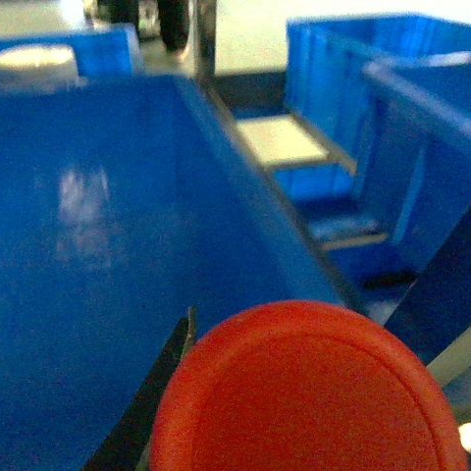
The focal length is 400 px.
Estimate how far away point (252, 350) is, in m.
0.067
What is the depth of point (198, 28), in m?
0.758
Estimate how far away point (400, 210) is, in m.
0.428
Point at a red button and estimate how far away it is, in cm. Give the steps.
Position in the image: (306, 392)
Edges: (168, 385), (437, 385)
Size in the image = 437 - 168 = 269 px
Real size ≈ 4.4 cm
Depth = focal length · real size / size in the image = 400 · 4.4 / 269 = 6.5 cm
